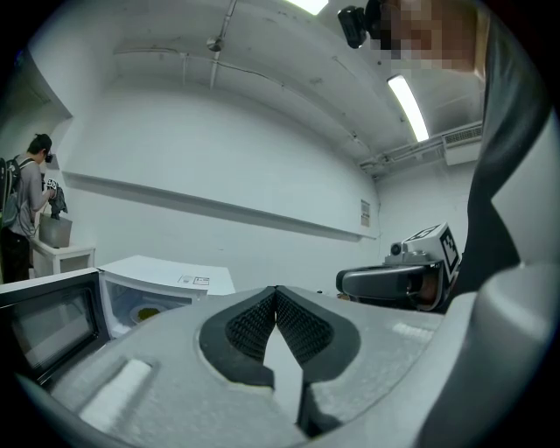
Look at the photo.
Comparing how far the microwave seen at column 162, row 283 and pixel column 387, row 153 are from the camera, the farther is pixel column 387, row 153.
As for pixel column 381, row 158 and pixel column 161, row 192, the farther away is pixel column 381, row 158.
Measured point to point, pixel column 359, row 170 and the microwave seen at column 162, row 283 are 11 feet apart.
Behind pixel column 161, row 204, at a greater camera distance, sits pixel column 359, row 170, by 5 feet.
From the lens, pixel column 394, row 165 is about 8 feet away.
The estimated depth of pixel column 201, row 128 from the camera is 4 feet.
